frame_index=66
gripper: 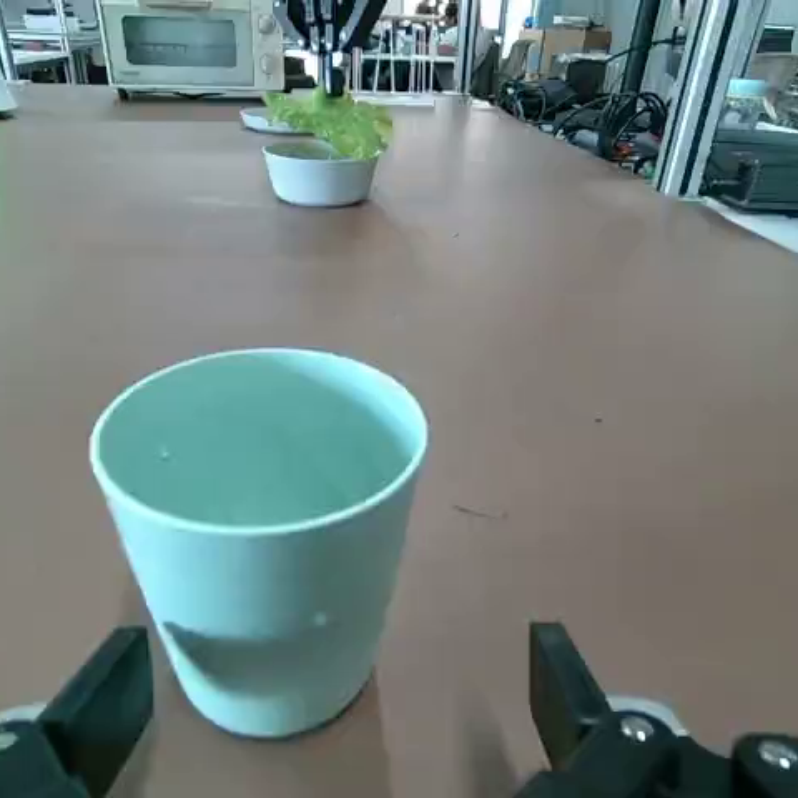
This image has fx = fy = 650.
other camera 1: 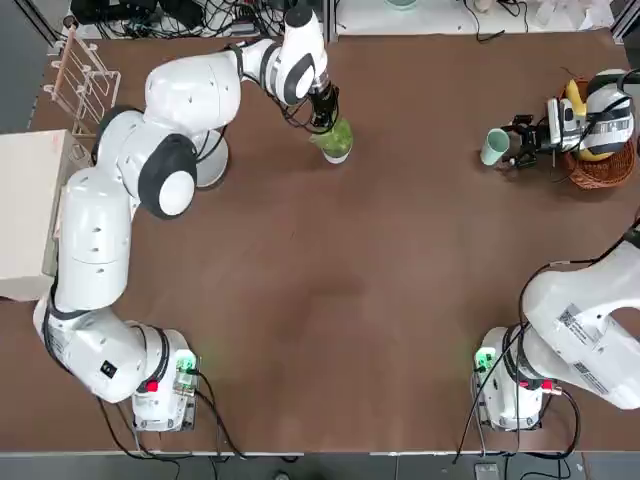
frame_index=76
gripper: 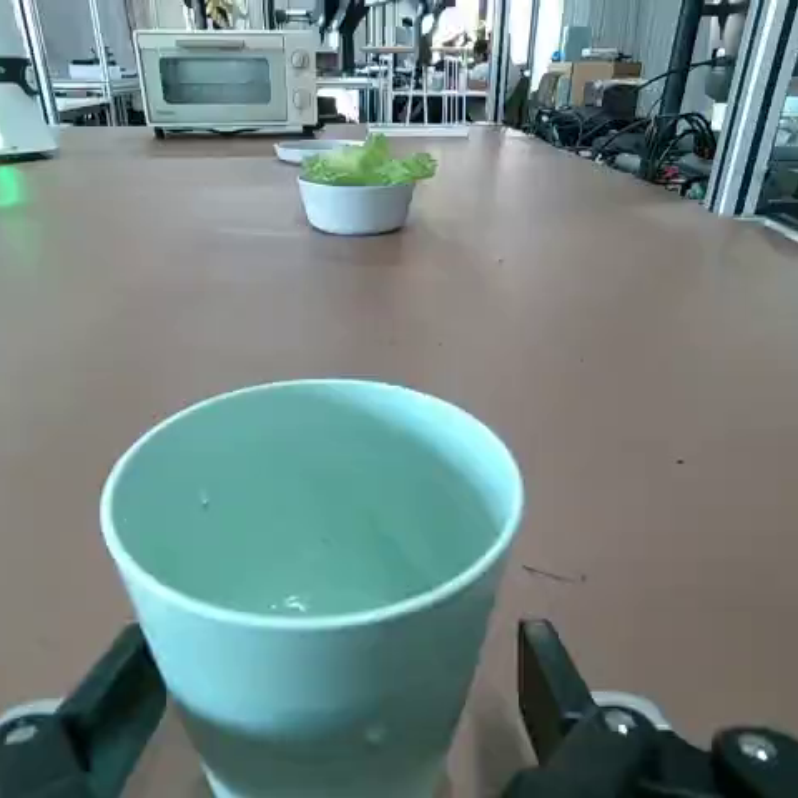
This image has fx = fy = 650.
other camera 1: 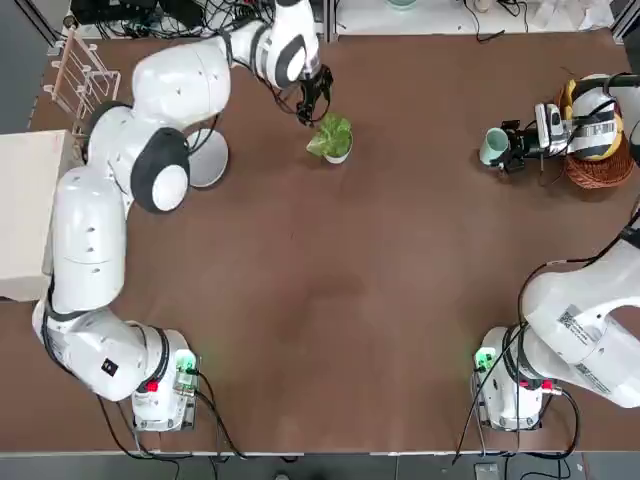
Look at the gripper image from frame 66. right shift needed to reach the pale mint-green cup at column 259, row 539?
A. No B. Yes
A
